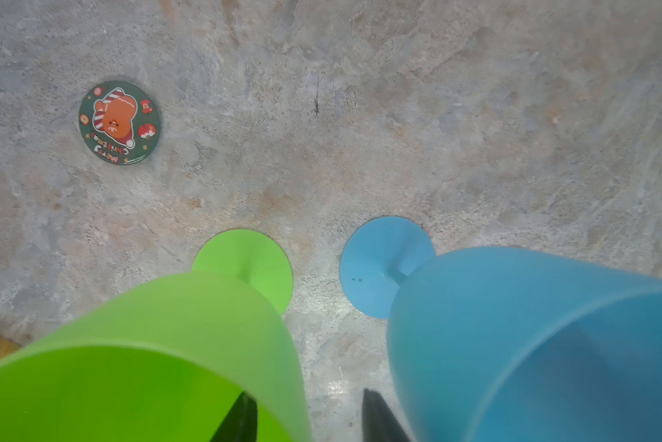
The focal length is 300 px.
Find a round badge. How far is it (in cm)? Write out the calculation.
Location: (119, 113)
Edges: (94, 153), (144, 92)
Span in the image = √((144 - 94)² + (153 - 92)²) = 79 px
Actual span ≈ 4.9 cm
Depth = focal length · actual span / span in the image = 300 · 4.9 / 79 = 18.6 cm
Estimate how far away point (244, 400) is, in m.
0.09
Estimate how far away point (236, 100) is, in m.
0.20
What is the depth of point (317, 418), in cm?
24.6
